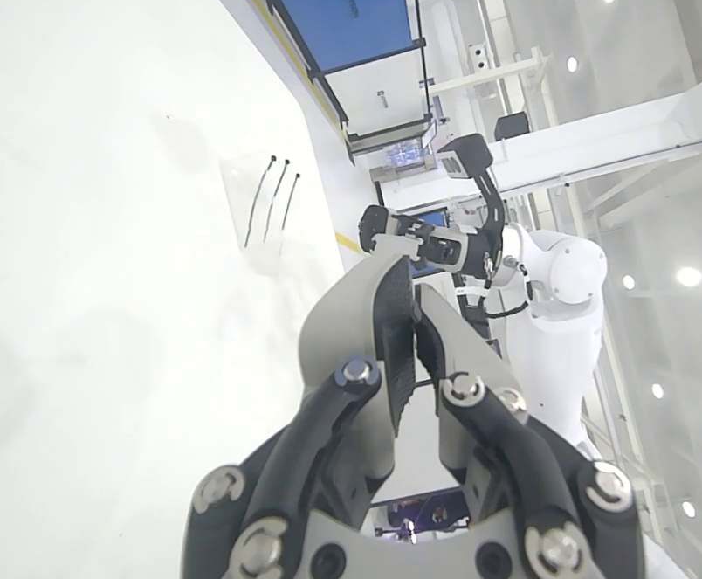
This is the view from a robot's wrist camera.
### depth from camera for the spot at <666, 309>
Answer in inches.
147.4

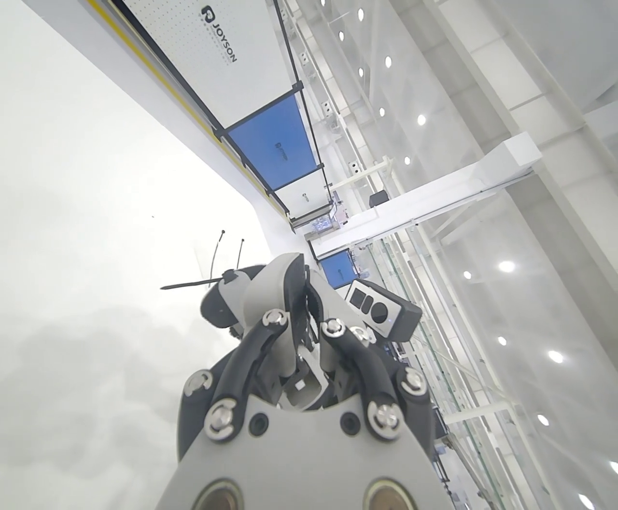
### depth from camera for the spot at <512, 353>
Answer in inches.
149.4

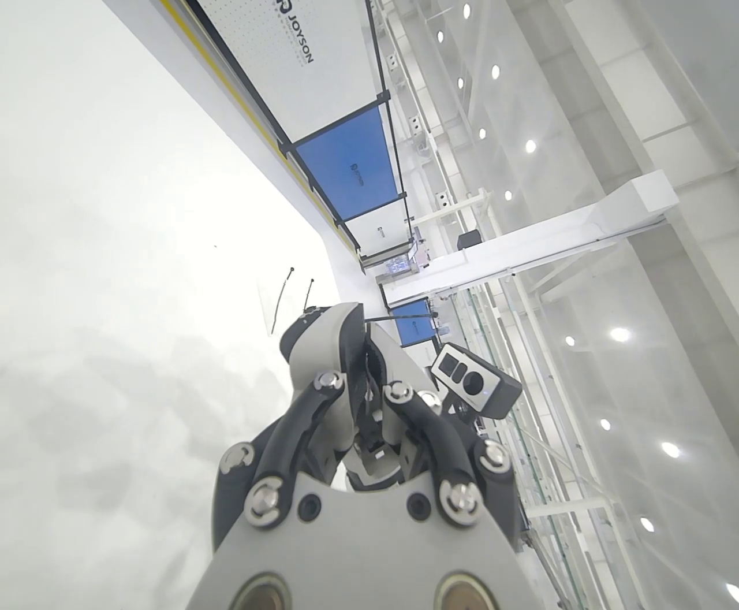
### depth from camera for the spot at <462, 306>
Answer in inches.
215.7

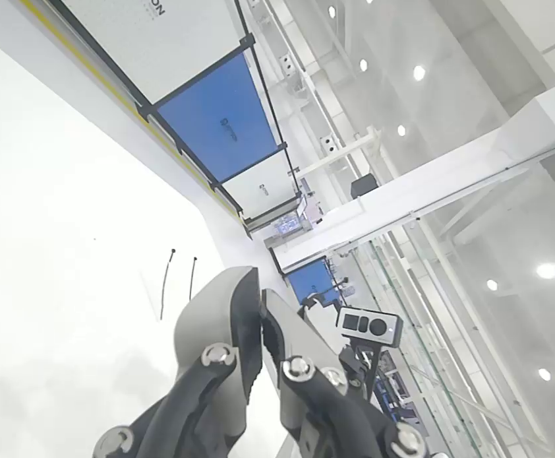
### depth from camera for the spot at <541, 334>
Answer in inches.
147.3

